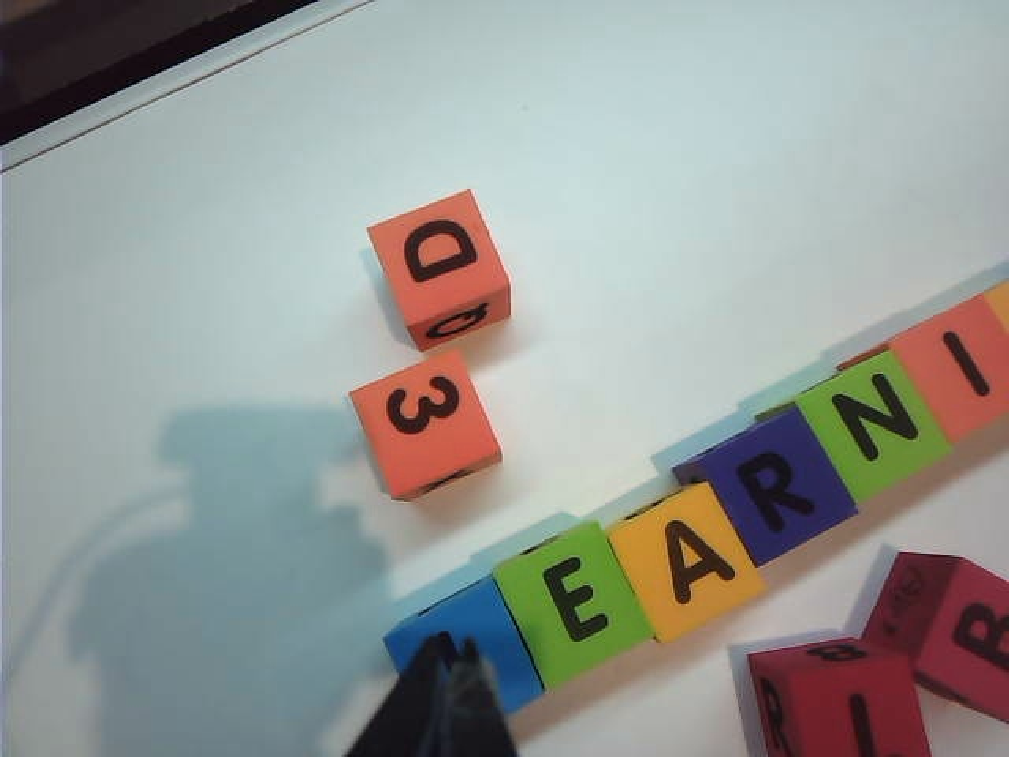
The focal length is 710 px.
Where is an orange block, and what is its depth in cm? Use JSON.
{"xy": [421, 417], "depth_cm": 30.6}
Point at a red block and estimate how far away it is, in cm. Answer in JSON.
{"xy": [839, 697], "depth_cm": 28.5}
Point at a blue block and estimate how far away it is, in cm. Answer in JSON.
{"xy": [779, 488], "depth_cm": 30.0}
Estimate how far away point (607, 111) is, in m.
0.388
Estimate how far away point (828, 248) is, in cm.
37.5
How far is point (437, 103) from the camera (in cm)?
38.9
